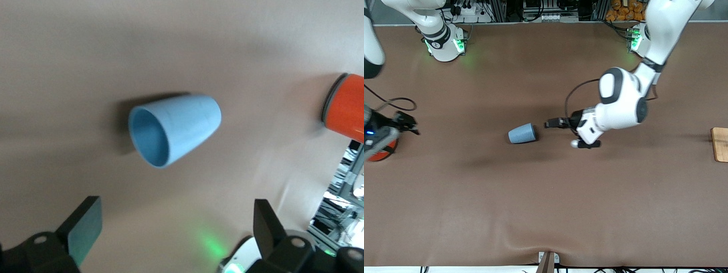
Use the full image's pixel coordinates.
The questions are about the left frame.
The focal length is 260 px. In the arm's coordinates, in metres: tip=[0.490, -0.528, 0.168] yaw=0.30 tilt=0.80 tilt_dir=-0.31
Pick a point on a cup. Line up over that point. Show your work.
Cup: pixel (174, 128)
Going straight down, the gripper lands at: (84, 118)
Offset right in the picture ≈ 0.071 m
Offset up in the picture ≈ -0.013 m
Picture right, in the arm's axes = (cos(yaw), sin(yaw)) = (cos(0.30), sin(0.30)) = (0.955, 0.296)
Picture up, in the arm's axes = (-sin(yaw), cos(yaw)) = (-0.296, 0.955)
Move = offset right * picture right + offset up * picture up = 0.071 * (0.955, 0.296) + (-0.013) * (-0.296, 0.955) = (0.072, 0.009) m
New position = tip + move = (0.490, -0.528) + (0.072, 0.009) = (0.562, -0.519) m
Distance to move = sqrt(0.072^2 + 0.009^2) = 0.073 m
Already lined up (within 0.02 m)? 0.073 >= 0.02, so no
